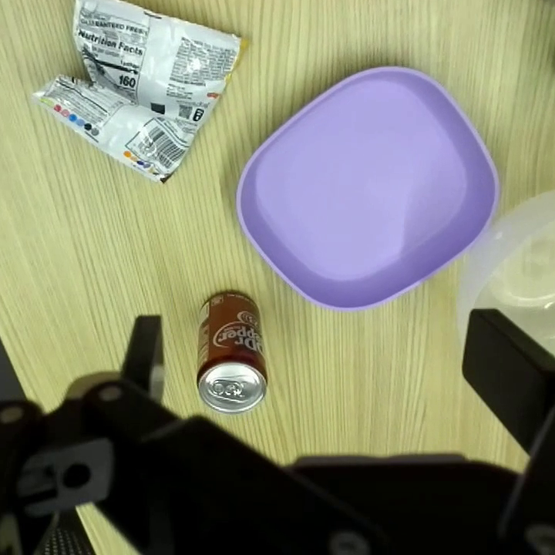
Compute the depth of the silver chip bag in camera coordinates. (in centimeters) A rough figure will do. Approx. 40cm
I'm wondering whether the purple square plate is less wide than 10cm. (Y/N) N
Grasp planning: width of the red Dr Pepper can in centimeters? A rough figure will do. Approx. 5cm
